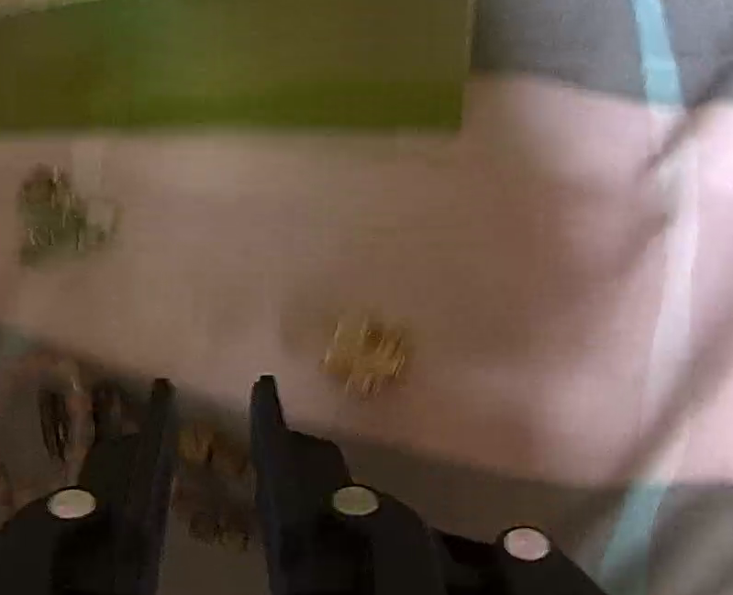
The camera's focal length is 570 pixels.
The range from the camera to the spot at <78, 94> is 16.7 centimetres.
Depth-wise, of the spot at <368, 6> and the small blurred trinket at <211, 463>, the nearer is the spot at <368, 6>.
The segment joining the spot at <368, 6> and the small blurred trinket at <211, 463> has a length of 13.0 centimetres.
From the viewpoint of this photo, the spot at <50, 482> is 14.9 centimetres away.
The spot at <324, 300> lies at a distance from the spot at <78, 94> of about 11.0 centimetres.
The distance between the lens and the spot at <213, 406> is 15.7 centimetres.
